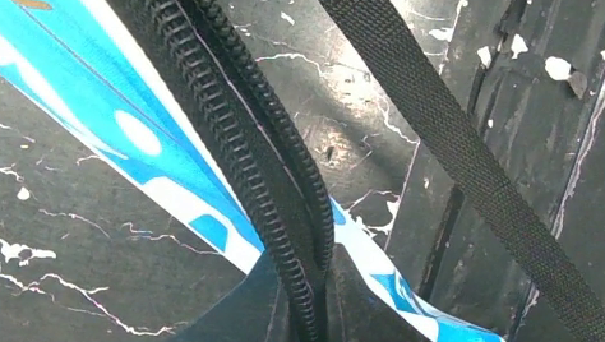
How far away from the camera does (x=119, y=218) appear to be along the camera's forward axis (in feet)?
0.967

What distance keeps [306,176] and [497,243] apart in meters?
0.264

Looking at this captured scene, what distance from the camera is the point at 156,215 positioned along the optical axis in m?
0.297

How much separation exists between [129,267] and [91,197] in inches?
1.68

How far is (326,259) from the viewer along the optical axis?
110mm

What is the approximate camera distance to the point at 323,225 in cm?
10.7

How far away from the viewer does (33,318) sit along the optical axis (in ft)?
0.968

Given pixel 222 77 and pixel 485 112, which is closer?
pixel 222 77

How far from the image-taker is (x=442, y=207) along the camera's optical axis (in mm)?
325

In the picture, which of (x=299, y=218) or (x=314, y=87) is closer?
(x=299, y=218)

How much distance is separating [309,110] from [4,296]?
0.189 m

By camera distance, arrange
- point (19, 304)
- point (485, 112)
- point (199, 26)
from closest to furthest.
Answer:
point (199, 26) → point (19, 304) → point (485, 112)

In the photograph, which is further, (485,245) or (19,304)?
(485,245)

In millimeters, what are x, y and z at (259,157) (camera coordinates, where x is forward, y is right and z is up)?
(91, -7, 2)

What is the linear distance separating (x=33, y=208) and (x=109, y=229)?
0.039 metres

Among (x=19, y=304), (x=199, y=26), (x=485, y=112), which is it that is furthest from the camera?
(x=485, y=112)

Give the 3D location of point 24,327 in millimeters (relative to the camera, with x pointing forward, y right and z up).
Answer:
(295, -148, -83)

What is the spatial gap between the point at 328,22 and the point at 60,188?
0.540ft

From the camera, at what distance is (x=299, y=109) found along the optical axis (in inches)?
11.84

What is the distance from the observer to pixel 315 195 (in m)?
0.103

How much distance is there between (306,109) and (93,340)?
171 millimetres

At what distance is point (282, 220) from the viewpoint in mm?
95

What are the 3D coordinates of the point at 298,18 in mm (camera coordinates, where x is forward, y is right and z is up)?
(294, -2, 80)
